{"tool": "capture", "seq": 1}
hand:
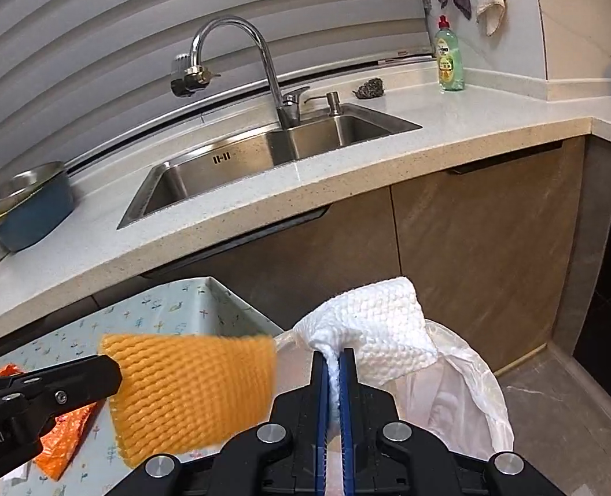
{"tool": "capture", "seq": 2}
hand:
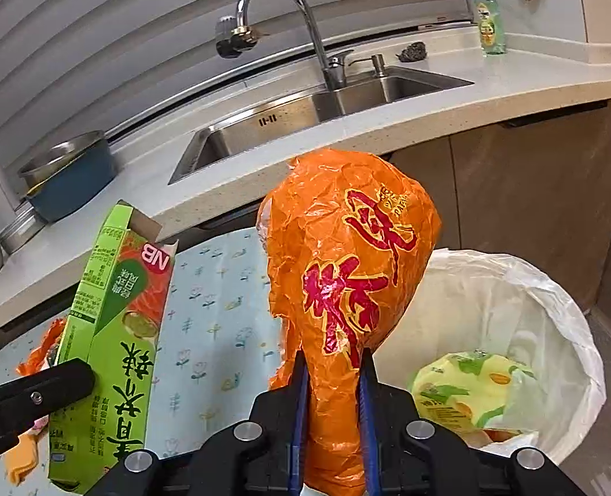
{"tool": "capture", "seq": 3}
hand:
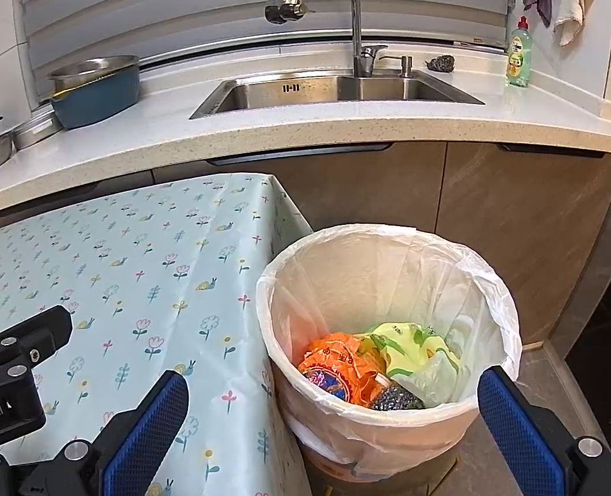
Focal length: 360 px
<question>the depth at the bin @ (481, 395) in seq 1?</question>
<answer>Depth: 0.253 m.</answer>
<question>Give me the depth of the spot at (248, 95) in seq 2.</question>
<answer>Approximately 0.937 m.</answer>
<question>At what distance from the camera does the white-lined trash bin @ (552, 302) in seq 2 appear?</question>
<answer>Depth: 0.256 m.</answer>
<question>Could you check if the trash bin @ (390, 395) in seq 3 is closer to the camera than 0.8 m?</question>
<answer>yes</answer>
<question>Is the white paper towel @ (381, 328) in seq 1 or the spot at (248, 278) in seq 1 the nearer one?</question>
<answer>The white paper towel @ (381, 328) in seq 1 is closer.</answer>
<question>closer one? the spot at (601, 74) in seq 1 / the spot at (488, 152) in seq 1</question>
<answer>The spot at (488, 152) in seq 1, it seems.</answer>
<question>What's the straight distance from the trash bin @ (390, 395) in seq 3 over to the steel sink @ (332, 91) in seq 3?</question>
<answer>~0.866 m</answer>
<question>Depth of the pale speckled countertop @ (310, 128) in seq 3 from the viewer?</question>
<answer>Roughly 0.530 m from the viewpoint.</answer>
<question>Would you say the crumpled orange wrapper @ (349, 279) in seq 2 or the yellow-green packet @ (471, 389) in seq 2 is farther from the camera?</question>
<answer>the yellow-green packet</answer>
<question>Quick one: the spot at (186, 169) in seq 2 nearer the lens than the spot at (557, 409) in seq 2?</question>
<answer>no</answer>
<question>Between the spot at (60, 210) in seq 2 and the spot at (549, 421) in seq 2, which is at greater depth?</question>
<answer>The spot at (60, 210) in seq 2 is farther.</answer>
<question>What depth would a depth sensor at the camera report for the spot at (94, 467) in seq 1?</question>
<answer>The camera is 0.248 m from the spot at (94, 467) in seq 1.</answer>
